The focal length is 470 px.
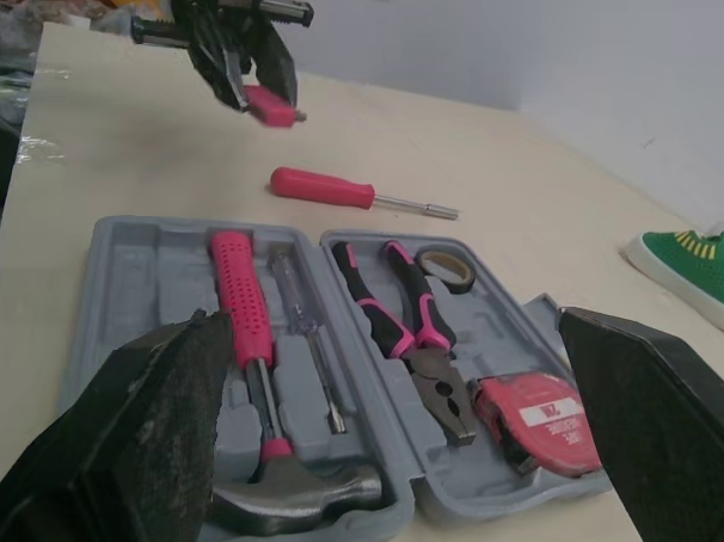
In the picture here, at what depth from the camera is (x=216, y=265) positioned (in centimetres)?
26.7

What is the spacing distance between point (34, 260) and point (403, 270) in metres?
0.210

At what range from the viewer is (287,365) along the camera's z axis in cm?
22.0

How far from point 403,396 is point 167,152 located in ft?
0.944

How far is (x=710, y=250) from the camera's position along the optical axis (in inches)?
16.76

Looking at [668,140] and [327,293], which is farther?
[668,140]

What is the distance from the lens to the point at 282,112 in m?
0.263

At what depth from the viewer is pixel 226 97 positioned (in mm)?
274

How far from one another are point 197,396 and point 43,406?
150 mm

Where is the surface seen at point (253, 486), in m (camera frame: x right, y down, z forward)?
(-0.039, 0.078, 0.169)

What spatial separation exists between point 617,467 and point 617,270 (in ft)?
1.419

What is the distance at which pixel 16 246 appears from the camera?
0.830ft

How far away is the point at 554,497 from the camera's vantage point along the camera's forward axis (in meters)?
0.199

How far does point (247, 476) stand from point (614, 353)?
14.9 centimetres

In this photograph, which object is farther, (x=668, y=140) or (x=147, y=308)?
(x=668, y=140)

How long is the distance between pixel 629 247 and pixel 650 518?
47.8cm

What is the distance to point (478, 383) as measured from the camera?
0.245 m

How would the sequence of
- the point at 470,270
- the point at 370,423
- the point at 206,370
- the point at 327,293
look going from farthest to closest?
the point at 470,270
the point at 327,293
the point at 370,423
the point at 206,370

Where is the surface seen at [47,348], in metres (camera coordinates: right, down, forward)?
(-0.139, 0.034, 0.208)

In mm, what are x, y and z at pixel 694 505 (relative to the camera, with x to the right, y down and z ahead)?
(44, 31, 61)

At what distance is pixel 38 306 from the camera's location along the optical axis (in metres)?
0.225

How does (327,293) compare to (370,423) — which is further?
(327,293)

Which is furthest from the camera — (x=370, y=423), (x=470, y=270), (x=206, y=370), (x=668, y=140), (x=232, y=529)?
(x=668, y=140)
